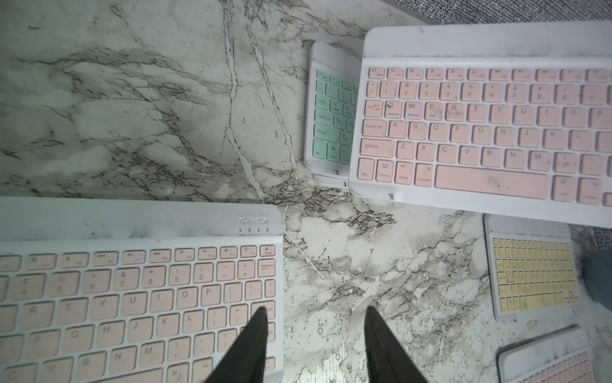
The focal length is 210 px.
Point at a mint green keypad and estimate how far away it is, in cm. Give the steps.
Position in the image: (336, 91)
Edge pixels: (331, 161), (337, 76)
Apparent size = sqrt((337 - 331)^2 + (161 - 76)^2) = 85 px
Physical size: about 10.2 cm
Distance = focal length * physical size / apparent size = 210 * 10.2 / 85 = 25.2 cm
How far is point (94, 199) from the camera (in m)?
0.155
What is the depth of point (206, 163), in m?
0.191
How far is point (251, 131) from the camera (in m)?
0.212
